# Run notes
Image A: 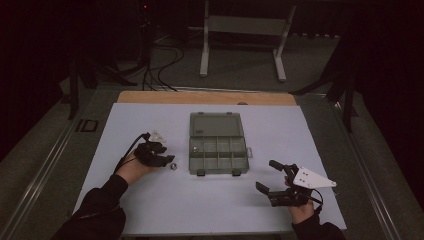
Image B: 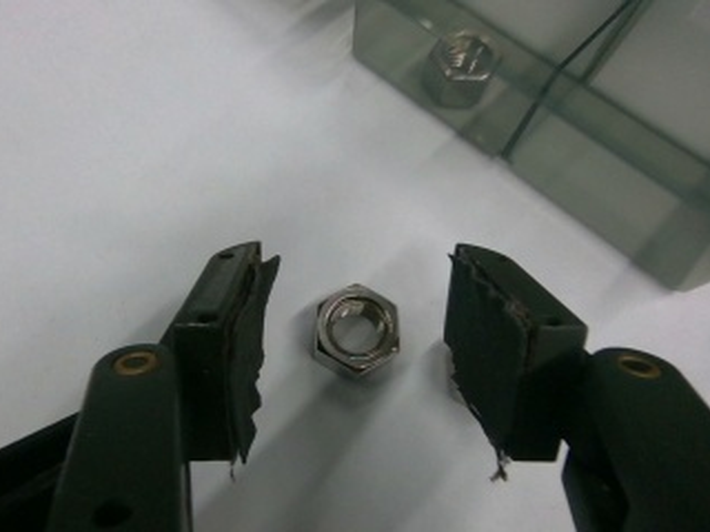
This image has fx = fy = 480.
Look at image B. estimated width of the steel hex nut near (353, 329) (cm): 2.1
